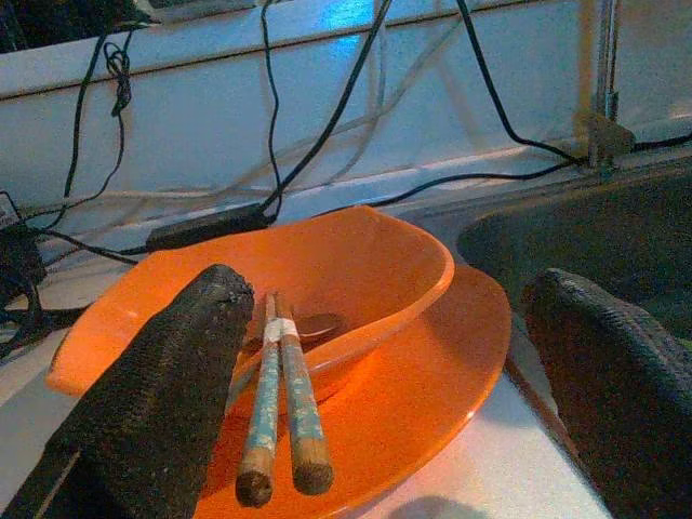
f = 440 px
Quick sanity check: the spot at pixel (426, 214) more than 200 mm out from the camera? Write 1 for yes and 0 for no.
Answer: 1
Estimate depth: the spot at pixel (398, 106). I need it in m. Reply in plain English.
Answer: Along the camera's viewing axis, the spot at pixel (398, 106) is 0.502 m out.
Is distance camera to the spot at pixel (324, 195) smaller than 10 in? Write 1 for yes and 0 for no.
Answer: 0
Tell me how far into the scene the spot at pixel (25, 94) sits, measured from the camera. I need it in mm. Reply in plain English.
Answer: The spot at pixel (25, 94) has a depth from the camera of 466 mm.
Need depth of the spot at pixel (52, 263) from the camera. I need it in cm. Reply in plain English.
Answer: Measured from the camera, the spot at pixel (52, 263) is 51.2 cm away.
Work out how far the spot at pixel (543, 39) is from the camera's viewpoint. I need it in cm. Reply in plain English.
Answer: The spot at pixel (543, 39) is at a depth of 48.6 cm.
